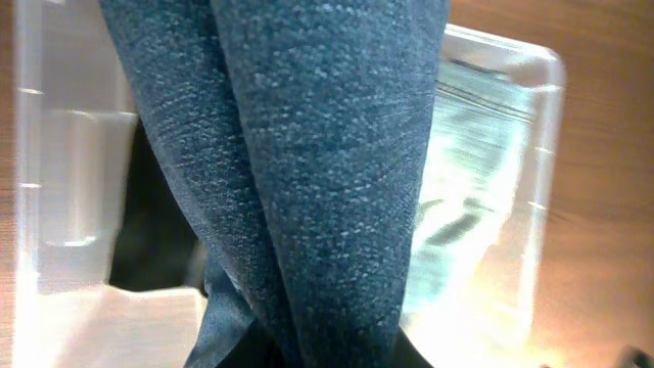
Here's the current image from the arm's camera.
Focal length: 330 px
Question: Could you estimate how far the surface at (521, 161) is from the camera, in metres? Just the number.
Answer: 0.300

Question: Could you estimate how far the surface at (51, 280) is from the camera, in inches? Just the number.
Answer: 11.7

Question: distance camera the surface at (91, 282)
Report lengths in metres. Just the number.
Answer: 0.307

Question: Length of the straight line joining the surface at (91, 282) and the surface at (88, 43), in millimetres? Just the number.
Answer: 218

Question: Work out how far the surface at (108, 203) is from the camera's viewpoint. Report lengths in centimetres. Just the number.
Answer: 28.7

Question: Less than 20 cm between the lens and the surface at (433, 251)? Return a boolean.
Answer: False

